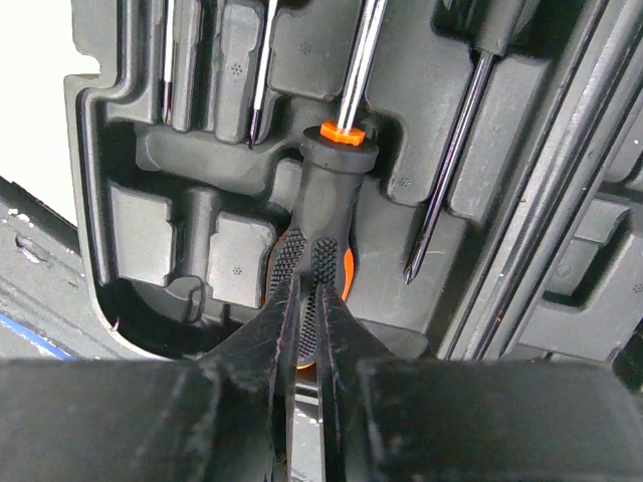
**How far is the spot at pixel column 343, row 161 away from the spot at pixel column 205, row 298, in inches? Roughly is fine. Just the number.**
4

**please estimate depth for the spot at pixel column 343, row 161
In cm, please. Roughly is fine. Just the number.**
13

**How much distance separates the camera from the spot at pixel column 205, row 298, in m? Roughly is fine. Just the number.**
0.19

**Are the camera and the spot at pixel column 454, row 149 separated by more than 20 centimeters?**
no

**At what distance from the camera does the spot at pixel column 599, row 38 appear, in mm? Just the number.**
115

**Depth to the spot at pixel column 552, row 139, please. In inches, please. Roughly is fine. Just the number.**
5

